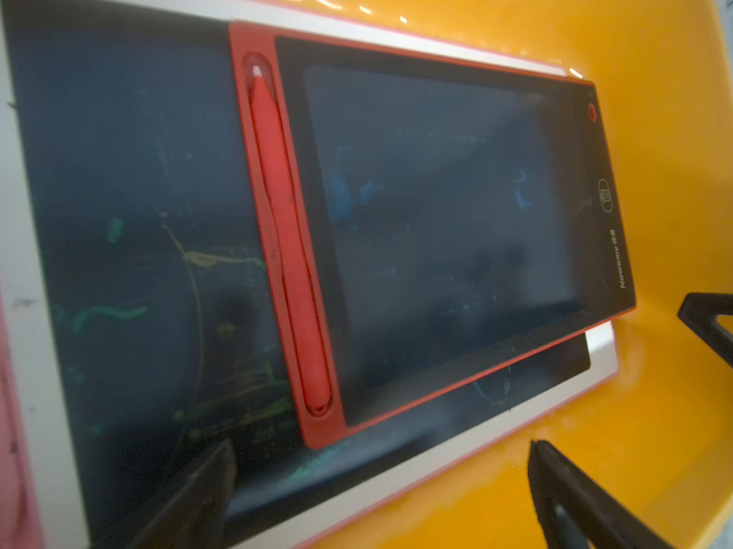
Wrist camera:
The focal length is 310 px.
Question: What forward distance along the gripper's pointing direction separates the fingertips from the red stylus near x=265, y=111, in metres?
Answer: 0.056 m ahead.

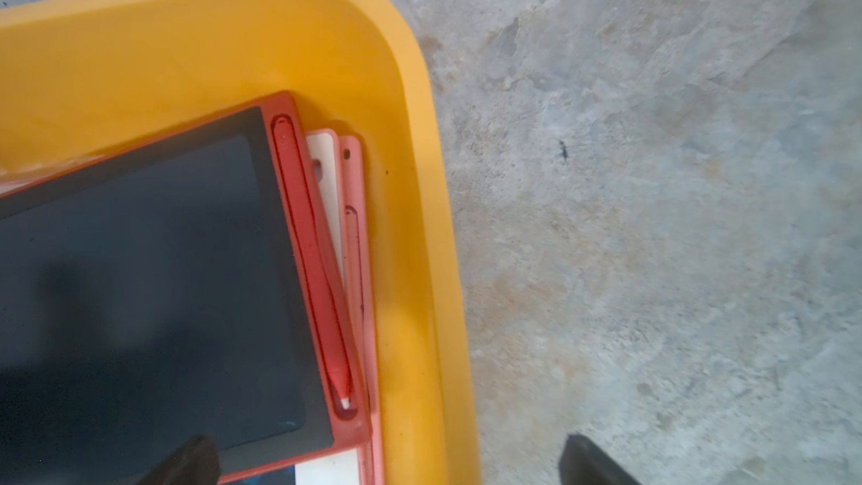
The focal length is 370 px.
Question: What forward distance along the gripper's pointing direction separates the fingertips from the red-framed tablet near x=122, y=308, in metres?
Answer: 0.058 m ahead.

